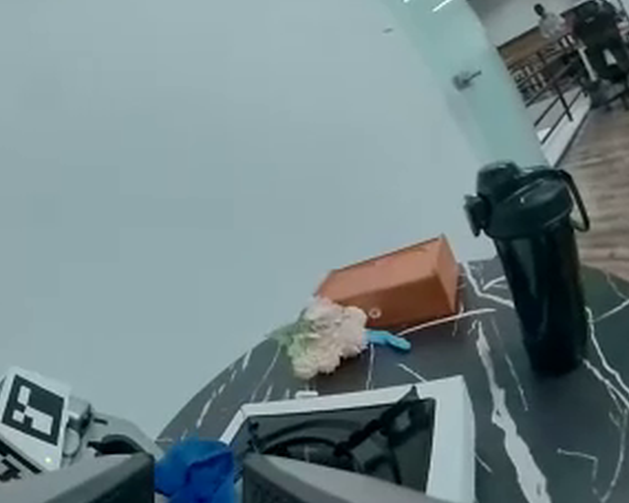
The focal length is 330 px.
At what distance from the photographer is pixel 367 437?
0.852ft

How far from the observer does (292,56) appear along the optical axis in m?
1.328

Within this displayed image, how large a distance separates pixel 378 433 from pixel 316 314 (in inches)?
11.08

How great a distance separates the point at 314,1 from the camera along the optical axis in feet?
4.827

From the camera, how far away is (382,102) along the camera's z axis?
1567 mm

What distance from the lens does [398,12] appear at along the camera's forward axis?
179.2 cm

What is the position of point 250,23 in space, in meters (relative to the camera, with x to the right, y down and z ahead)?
(-0.202, -0.944, 1.247)

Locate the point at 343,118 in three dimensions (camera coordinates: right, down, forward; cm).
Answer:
(13.5, -55.4, 141.3)

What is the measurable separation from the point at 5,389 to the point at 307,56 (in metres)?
1.544

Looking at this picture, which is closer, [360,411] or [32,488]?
[32,488]

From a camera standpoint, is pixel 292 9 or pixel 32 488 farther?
pixel 292 9

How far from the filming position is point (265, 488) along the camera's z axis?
0.268 feet

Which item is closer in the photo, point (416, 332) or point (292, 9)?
point (416, 332)

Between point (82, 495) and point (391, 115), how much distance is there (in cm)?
173.0

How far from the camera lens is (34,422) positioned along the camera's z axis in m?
0.169

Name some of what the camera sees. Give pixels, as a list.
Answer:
- distant cloth [195,486]

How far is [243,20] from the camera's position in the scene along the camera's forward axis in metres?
1.233

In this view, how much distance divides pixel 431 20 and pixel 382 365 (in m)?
2.192
